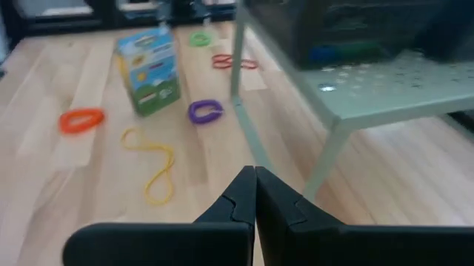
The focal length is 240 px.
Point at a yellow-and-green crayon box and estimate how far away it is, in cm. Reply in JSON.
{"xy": [145, 50], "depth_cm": 30.9}
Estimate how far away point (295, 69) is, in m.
0.168
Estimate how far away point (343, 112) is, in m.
0.139
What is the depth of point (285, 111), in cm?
37.4
